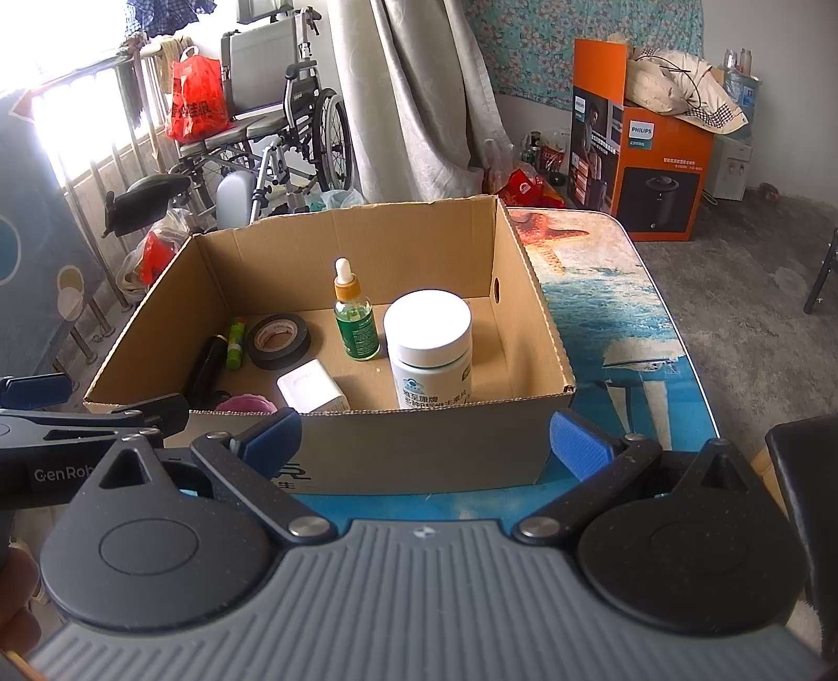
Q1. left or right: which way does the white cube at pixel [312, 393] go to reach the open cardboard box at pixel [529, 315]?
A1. Right.

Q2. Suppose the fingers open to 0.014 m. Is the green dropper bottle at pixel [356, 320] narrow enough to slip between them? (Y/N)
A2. N.

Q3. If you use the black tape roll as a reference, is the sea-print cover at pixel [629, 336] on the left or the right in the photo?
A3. Right.

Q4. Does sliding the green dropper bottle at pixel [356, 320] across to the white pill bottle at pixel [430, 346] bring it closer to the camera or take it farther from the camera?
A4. Closer.

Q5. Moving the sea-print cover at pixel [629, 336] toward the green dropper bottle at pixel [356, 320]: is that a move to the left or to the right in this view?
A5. Left.

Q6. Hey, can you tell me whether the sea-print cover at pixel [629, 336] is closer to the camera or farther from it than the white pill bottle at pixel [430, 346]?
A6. Farther.

